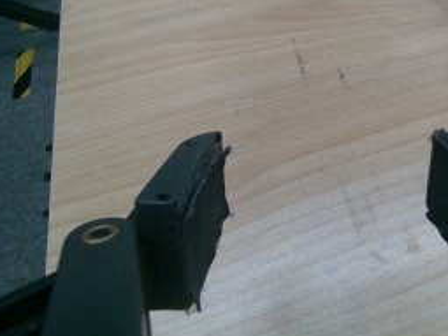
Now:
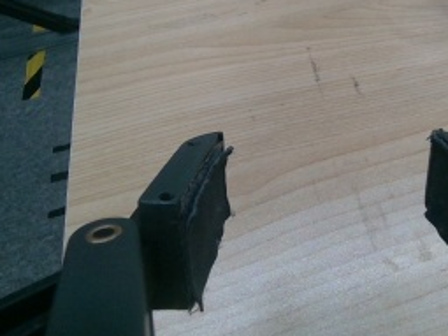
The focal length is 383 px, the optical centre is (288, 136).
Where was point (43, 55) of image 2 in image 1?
[31, 53]
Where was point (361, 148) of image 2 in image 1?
[347, 141]
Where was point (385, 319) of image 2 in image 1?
[373, 313]
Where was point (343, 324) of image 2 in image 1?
[331, 319]
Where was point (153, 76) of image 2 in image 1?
[136, 73]
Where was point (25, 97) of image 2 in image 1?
[15, 96]
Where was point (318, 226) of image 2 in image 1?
[305, 220]
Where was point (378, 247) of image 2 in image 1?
[365, 240]
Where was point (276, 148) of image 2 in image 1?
[262, 143]
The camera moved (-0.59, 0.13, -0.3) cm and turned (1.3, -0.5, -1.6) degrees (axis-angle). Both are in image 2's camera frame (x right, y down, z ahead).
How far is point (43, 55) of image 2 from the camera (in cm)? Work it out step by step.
Match in image 1: (31, 53)
Lens distortion: small
With the camera's turn undone = (31, 53) rotated by (-1.3, 0.5, 1.6) degrees = (39, 55)
Shift in x = 39 - 43 = -4 px, too small to triangulate
Estimated depth ≈ 111.0 cm
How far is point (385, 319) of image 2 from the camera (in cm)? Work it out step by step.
Match in image 1: (373, 313)
Lens distortion: small
With the camera's turn undone = (373, 313) rotated by (-1.3, 0.5, 1.6) degrees = (372, 326)
Shift in x = 372 - 385 = -13 px
Pixels from centre = 372 - 288 = 84 px
Depth = (focal length × move right - pixels from centre × move ahead) / shift = (383 × (-0.59) - 84 × (-0.3)) / (-13) = (-225.97 - (-25.2)) / (-13) = -200.77 / (-13) = 15.4 cm
